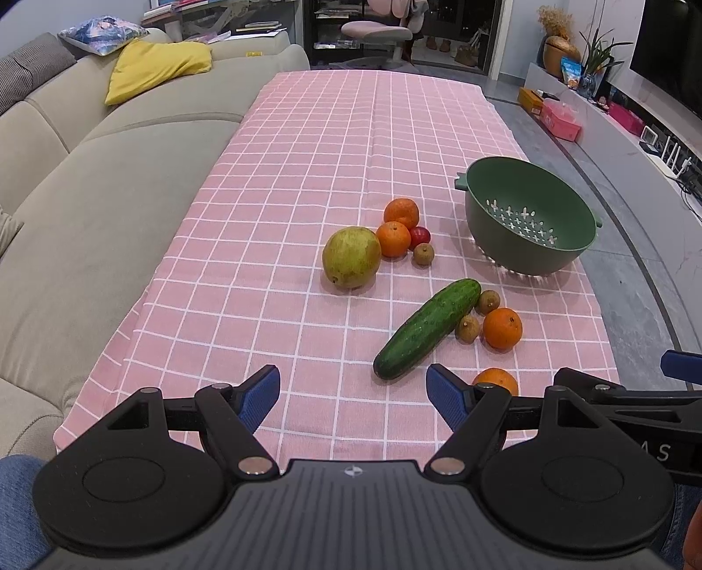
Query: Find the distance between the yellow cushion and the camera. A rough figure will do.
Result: 87 cm.
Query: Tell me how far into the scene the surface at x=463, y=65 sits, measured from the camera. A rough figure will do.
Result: 256 cm.
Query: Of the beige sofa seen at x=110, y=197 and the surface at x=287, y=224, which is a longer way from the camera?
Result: The beige sofa seen at x=110, y=197.
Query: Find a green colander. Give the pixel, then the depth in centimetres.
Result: x=496, y=193, 43 cm
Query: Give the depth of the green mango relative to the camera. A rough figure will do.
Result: 31 cm.
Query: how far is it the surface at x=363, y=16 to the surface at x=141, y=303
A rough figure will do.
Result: 276 cm.
